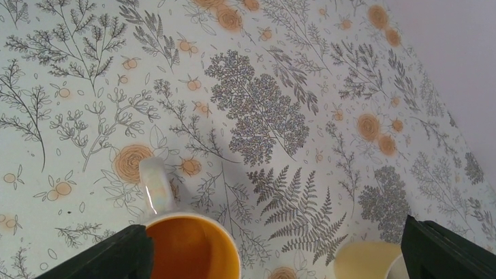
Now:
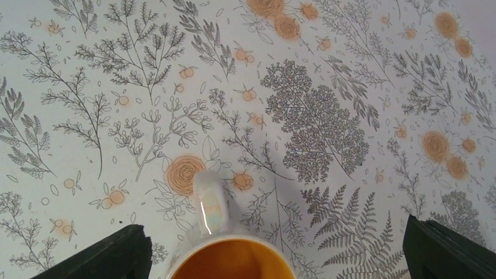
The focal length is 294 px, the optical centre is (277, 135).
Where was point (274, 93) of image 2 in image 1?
[218, 82]
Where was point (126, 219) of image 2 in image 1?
[75, 209]
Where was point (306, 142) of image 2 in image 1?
[250, 128]
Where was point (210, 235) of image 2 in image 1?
[156, 215]
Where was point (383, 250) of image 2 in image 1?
[324, 221]
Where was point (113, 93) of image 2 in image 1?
[52, 86]
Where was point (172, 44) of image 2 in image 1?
[112, 35]
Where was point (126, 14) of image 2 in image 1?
[61, 4]
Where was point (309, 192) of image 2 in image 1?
[255, 173]
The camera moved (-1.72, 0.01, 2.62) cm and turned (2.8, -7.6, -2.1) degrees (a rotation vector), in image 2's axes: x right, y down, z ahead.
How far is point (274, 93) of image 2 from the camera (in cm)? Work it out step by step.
Same point in image 1: (218, 82)
Lens distortion: small
Without the rotation = (218, 82) rotated by (-2.8, 7.6, 2.1) degrees = (260, 96)
Disparity in x = 260 − 274 = -14 px
Pixels from centre = 260 − 277 = -17 px
Depth = (focal length × move right − pixels from centre × move ahead) / disparity = (294 × (-1.72) − (-17) × 2.62) / (-14) = (-505.68 − (-44.54)) / (-14) = -461.14 / (-14) = 32.9 cm
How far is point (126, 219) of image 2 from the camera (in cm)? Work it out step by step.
Same point in image 1: (75, 209)
Lens distortion: small
Without the rotation = (75, 209) rotated by (-2.8, 7.6, 2.1) degrees = (123, 212)
Disparity in y = 212 − 219 = -7 px, too small to triangulate
Estimated depth ≈ 27.0 cm
